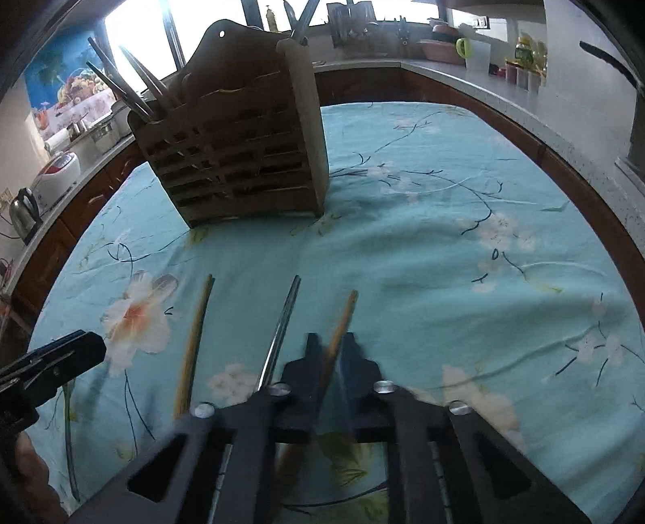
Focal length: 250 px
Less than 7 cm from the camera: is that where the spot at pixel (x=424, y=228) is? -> no
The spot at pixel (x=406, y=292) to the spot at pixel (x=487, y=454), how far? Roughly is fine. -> 10 cm
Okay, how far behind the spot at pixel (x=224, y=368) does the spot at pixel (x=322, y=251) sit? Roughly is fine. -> 5 cm
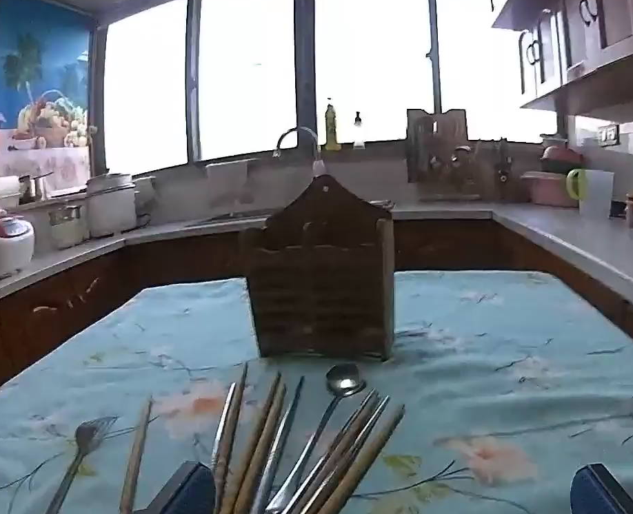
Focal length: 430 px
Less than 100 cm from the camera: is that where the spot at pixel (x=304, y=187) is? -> no
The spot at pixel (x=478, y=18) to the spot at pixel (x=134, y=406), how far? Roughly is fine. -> 234 cm
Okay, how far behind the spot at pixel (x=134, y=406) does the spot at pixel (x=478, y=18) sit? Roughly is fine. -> 153 cm
